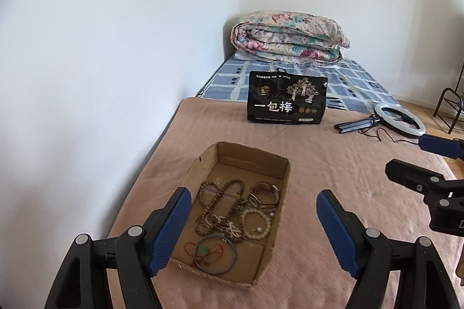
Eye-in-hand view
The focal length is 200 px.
Query: Which side of centre would the folded stand at pixel [358, 125] appear on in a copy of this photo wrongly mirrored left-to-right twice, left or right?
Result: right
Query: Which way, left or right, should the robot turn its wrist to bring the folded stand at pixel [358, 125] to the middle of the picture?
Result: right
